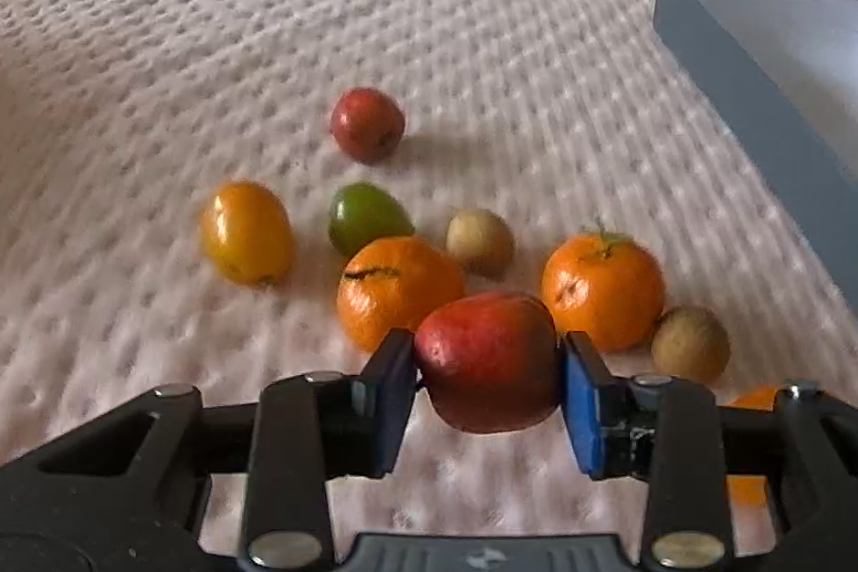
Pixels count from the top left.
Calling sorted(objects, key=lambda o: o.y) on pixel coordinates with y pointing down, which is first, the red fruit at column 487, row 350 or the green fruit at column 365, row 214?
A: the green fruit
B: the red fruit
A: the green fruit
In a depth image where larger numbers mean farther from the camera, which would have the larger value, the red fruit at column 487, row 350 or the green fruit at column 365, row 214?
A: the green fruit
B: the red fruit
A: the green fruit
